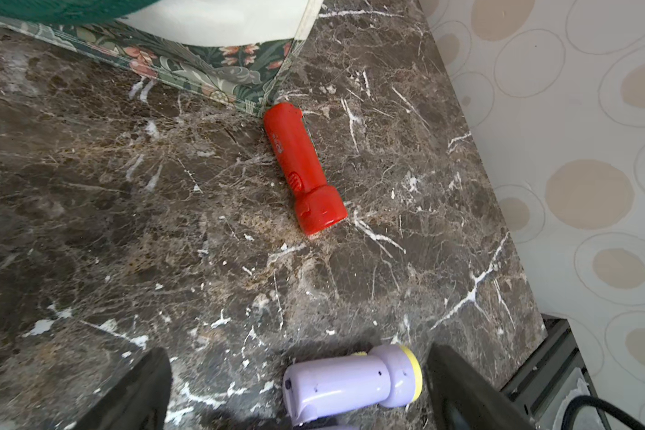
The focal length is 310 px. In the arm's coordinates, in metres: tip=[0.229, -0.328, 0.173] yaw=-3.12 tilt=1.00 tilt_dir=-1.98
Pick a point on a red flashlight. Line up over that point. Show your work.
Red flashlight: pixel (318, 207)
Going straight down, the gripper lands at: (177, 345)
Offset right in the image ≈ 0.096 m
Offset up in the image ≈ 0.104 m
Image right, in the arm's axes = (cos(yaw), sin(yaw)) = (cos(-3.12), sin(-3.12)) = (-1.000, -0.022)
Image up, in the arm's axes = (-sin(yaw), cos(yaw)) = (0.022, -1.000)
Move = offset right · image right + offset up · image up = 0.096 · (-1.000, -0.022) + 0.104 · (0.022, -1.000) = (-0.094, -0.106) m
Goal = tip + move = (0.229, -0.328) + (-0.094, -0.106) = (0.135, -0.434) m
Length of the move = √((-0.094)² + (-0.106)²) = 0.142 m
Already lined up (within 0.02 m)? 0.142 ≥ 0.02, so no
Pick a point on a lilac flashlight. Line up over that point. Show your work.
Lilac flashlight: pixel (327, 386)
Going straight down, the gripper lands at: (177, 345)
Offset right in the image ≈ 0.105 m
Offset up in the image ≈ -0.027 m
Image right, in the arm's axes = (cos(yaw), sin(yaw)) = (cos(-3.12), sin(-3.12)) = (-1.000, -0.022)
Image up, in the arm's axes = (-sin(yaw), cos(yaw)) = (0.022, -1.000)
Move = offset right · image right + offset up · image up = 0.105 · (-1.000, -0.022) + (-0.027) · (0.022, -1.000) = (-0.106, 0.025) m
Goal = tip + move = (0.229, -0.328) + (-0.106, 0.025) = (0.123, -0.303) m
Length of the move = √((-0.106)² + 0.025²) = 0.109 m
Already lined up (within 0.02 m)? 0.109 ≥ 0.02, so no
